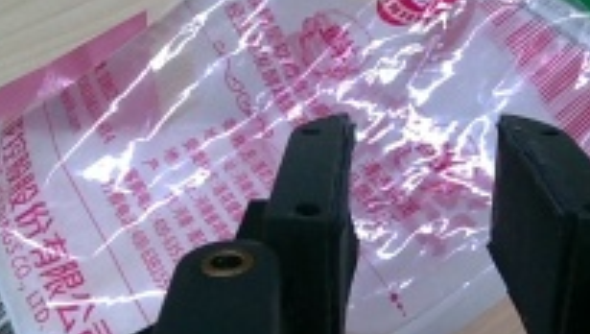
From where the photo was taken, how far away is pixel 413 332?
0.411 feet

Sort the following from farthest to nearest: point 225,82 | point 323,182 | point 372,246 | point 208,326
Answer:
point 225,82, point 372,246, point 323,182, point 208,326

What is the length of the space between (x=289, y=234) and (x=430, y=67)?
9.5 centimetres

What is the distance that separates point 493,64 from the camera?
0.155 metres

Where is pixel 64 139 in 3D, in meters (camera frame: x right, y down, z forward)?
(-0.054, -0.006, 0.158)

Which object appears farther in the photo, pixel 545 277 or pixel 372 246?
pixel 372 246

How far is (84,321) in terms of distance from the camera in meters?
0.136

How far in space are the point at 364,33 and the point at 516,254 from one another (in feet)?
0.298

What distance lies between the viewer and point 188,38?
164 millimetres

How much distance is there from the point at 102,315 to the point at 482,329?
92 mm

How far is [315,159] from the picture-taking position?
9.4cm

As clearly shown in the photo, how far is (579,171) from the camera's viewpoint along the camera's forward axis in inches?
3.35

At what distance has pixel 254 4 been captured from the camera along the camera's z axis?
166mm

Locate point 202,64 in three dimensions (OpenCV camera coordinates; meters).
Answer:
(-0.022, -0.026, 0.162)

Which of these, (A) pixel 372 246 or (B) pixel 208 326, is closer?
(B) pixel 208 326

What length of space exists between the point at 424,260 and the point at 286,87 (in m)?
0.058

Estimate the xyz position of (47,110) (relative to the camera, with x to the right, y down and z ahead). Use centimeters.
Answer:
(-6.1, -1.4, 16.7)

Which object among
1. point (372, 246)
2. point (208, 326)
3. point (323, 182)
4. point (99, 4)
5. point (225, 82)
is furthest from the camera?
point (99, 4)

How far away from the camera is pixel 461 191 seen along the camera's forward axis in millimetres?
141

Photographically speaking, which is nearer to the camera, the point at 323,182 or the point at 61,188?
the point at 323,182

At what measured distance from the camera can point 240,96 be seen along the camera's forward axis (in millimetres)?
160

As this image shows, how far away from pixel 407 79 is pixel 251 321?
10.8cm

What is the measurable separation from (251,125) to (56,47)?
5.18 inches
